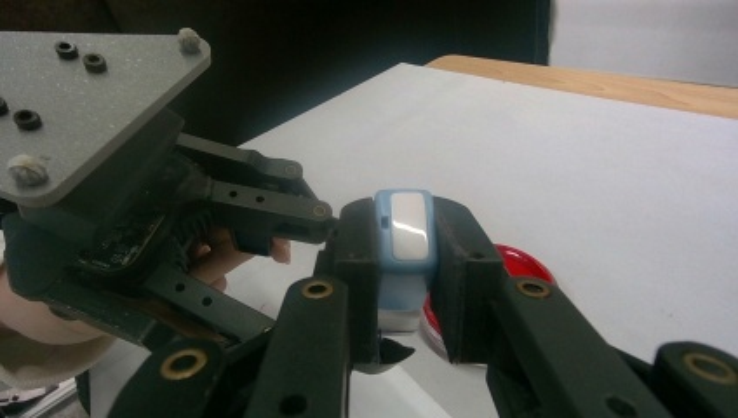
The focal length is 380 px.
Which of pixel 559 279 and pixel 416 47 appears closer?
pixel 559 279

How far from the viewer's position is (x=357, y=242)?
3.16 inches

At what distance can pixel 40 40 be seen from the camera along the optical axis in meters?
0.10

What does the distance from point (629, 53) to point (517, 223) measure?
1.51 metres

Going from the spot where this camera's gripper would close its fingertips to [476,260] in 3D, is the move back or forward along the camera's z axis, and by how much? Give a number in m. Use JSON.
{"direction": "back", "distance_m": 0.040}

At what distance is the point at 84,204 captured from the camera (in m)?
0.10

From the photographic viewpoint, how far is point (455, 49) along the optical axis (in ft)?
3.55

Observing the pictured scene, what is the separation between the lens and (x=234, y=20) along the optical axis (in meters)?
0.77

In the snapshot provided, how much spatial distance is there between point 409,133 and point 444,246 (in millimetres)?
348

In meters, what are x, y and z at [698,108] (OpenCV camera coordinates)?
(0.312, -0.094, 0.354)

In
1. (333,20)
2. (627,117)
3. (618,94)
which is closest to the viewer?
(627,117)

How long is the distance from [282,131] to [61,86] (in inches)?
16.70

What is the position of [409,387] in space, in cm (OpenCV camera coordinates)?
(2.2, 9.6, 20.1)

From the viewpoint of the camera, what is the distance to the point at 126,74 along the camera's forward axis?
3.71 inches

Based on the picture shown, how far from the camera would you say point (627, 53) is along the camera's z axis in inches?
54.41

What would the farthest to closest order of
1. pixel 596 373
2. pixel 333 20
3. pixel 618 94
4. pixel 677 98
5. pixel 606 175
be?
pixel 333 20 > pixel 618 94 > pixel 677 98 > pixel 606 175 > pixel 596 373

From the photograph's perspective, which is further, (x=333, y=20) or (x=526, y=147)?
(x=333, y=20)

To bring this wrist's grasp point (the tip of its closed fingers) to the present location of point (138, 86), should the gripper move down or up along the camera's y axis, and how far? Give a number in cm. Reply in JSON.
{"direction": "up", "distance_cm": 3.7}

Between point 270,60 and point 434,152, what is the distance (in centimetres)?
61.2

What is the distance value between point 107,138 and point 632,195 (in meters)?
0.31

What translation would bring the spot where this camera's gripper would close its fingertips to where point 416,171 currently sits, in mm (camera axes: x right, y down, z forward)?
(37, -41, 245)

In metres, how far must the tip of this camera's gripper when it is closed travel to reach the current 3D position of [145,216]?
0.08

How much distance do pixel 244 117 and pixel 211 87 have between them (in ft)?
0.30

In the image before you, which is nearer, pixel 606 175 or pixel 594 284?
pixel 594 284

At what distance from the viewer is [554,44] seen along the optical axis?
155.0 cm

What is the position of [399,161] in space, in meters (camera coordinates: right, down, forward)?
(0.031, -0.047, 0.380)

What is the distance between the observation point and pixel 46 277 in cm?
11.1
